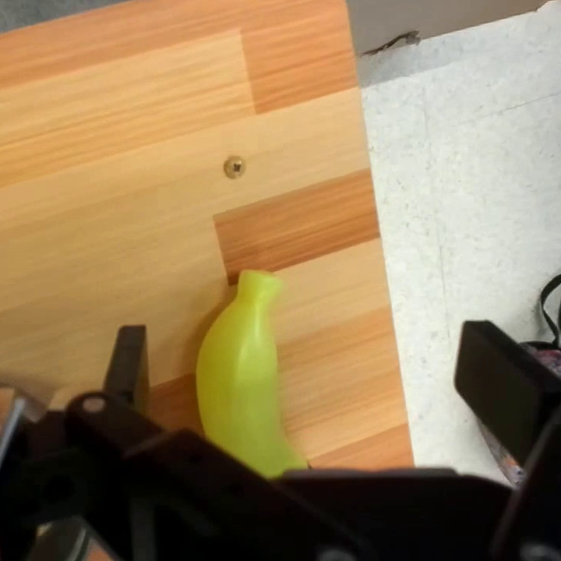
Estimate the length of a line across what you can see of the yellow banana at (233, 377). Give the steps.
Actual span ≈ 3.4 cm
Endpoints: (196, 382), (278, 371)
Apparent span = √((278 - 196)² + (382 - 371)²) = 83 px
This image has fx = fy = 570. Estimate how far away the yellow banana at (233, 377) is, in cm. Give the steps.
Distance = focal length × actual span / apparent span = 570 × 3.4 / 83 = 23.3 cm
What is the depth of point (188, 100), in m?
0.20
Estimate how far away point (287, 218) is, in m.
0.23
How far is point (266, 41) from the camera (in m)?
0.20
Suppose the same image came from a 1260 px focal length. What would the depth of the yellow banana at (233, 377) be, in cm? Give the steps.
Distance = focal length × actual span / apparent span = 1260 × 3.4 / 83 = 51.6 cm
